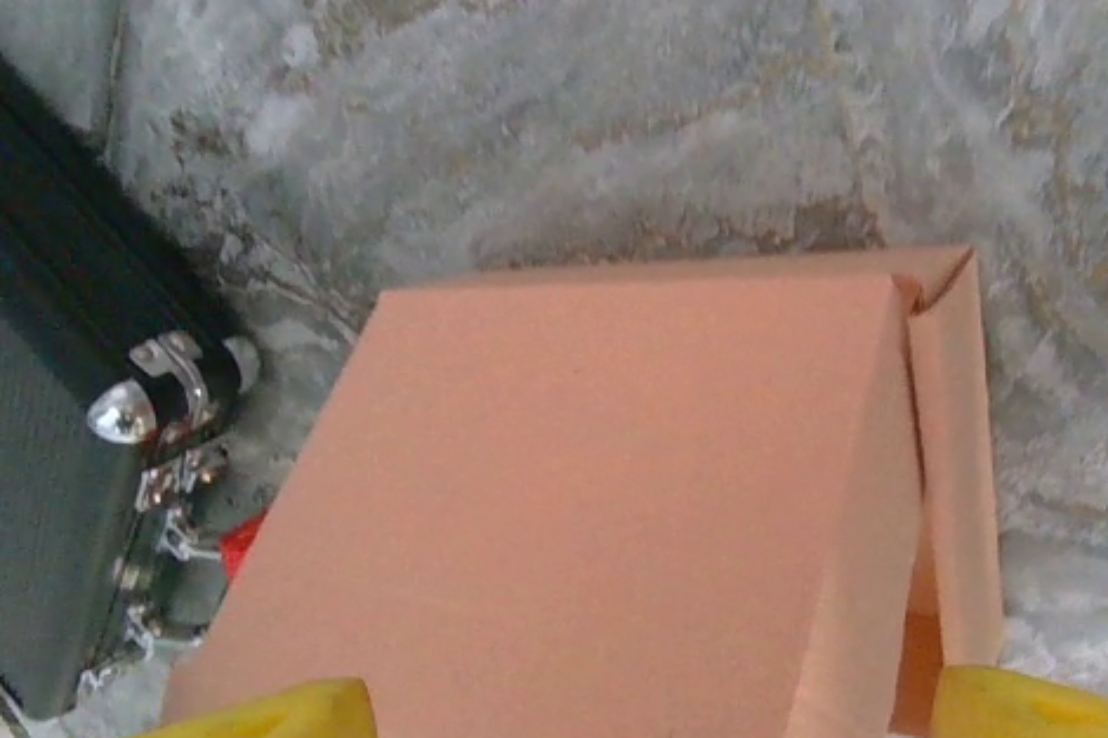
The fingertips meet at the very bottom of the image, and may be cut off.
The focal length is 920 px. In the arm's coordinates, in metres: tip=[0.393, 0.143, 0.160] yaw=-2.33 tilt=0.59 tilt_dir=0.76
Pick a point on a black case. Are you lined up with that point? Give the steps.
Black case: pixel (67, 373)
Going straight down, the gripper lands at: (956, 365)
Offset right in the picture ≈ -0.281 m
Offset up in the picture ≈ -0.051 m
Picture right, in the arm's axes = (cos(yaw), sin(yaw)) = (cos(-2.33), sin(-2.33)) = (-0.688, -0.725)
Picture up, in the arm's axes = (-sin(yaw), cos(yaw)) = (0.725, -0.688)
Move = offset right · picture right + offset up · picture up = -0.281 · (-0.688, -0.725) + (-0.051) · (0.725, -0.688) = (0.156, 0.239) m
Target = tip + move = (0.393, 0.143) + (0.156, 0.239) = (0.549, 0.382) m
Distance to move = √(0.156² + 0.239²) = 0.285 m
Lined up (within 0.02 m)? 0.285 ≥ 0.02, so no
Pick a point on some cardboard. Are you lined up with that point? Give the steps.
Cardboard: pixel (618, 519)
Going straight down, the gripper lands at: (956, 365)
Offset right in the picture ≈ -0.046 m
Offset up in the picture ≈ -0.024 m
Picture right, in the arm's axes = (cos(yaw), sin(yaw)) = (cos(-2.33), sin(-2.33)) = (-0.688, -0.725)
Picture up, in the arm's axes = (-sin(yaw), cos(yaw)) = (0.725, -0.688)
Move = offset right · picture right + offset up · picture up = -0.046 · (-0.688, -0.725) + (-0.024) · (0.725, -0.688) = (0.014, 0.050) m
Target = tip + move = (0.393, 0.143) + (0.014, 0.050) = (0.407, 0.193) m
Distance to move = √(0.014² + 0.050²) = 0.052 m
Lined up (within 0.02 m)? 0.052 ≥ 0.02, so no
